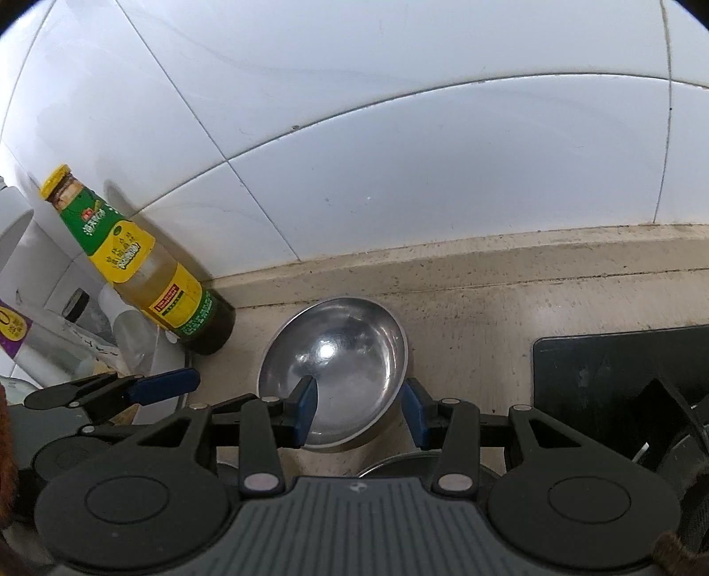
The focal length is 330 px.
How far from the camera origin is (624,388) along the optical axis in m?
0.164

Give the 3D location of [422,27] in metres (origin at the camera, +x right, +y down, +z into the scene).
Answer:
(0.035, -0.150, 0.128)

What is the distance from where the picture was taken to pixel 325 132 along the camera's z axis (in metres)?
0.199

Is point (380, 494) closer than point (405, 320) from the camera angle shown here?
Yes

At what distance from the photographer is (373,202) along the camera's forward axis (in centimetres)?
24.2

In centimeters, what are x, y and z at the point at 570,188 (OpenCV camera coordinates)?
(14.9, -8.2, 18.5)

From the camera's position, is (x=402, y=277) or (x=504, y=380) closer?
(x=504, y=380)

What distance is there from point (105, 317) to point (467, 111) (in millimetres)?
521

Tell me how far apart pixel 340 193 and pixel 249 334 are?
0.634 feet

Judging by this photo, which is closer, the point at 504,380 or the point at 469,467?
the point at 469,467

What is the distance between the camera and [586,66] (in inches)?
4.52

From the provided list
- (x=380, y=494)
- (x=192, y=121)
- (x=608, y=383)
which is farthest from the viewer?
(x=192, y=121)

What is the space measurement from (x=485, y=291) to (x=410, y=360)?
0.108 m

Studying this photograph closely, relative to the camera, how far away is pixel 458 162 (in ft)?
0.646

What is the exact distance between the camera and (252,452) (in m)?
0.066

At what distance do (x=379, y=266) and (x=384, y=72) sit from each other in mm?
160

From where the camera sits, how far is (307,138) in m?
0.205

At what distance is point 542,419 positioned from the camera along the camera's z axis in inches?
3.09

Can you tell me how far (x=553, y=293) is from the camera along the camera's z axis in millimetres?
234

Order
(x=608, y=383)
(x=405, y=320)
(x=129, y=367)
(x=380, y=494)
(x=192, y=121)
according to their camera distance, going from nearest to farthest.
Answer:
(x=380, y=494), (x=608, y=383), (x=192, y=121), (x=405, y=320), (x=129, y=367)

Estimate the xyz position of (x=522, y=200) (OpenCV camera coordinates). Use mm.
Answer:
(118, -75, 207)

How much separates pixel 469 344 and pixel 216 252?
0.269 meters

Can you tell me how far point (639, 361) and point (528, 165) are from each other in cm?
15.8
